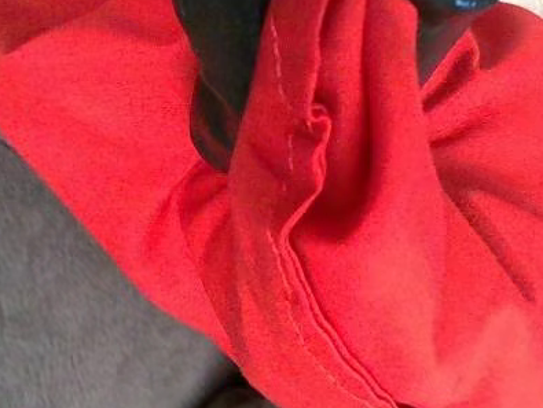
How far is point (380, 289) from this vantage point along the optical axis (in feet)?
0.203

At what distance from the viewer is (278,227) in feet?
0.202

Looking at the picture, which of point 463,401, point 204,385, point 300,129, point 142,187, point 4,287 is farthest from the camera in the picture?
point 204,385

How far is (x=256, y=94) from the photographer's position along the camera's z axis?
6.2cm

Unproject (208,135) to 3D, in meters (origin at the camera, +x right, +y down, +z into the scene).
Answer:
(-0.010, -0.011, 0.087)

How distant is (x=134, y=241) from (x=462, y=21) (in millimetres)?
82

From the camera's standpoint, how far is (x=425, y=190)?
6.4 centimetres

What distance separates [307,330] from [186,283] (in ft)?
0.193

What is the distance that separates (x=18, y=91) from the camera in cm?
10.9

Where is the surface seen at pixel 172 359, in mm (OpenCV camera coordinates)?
(-38, 60, 214)

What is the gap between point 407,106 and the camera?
5.9 centimetres

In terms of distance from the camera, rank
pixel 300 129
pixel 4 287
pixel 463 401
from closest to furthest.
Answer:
pixel 300 129
pixel 463 401
pixel 4 287

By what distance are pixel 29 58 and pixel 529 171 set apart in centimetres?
11.0

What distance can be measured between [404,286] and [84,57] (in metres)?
0.071

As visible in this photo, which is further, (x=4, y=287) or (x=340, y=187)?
(x=4, y=287)

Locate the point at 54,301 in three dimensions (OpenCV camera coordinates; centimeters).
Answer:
(-6.9, 3.1, 17.6)

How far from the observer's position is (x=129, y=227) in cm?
11.7

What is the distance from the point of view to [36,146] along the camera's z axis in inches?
4.63

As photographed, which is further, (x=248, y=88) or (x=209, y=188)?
(x=209, y=188)

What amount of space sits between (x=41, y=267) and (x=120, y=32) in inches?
4.06

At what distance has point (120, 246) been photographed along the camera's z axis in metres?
0.121
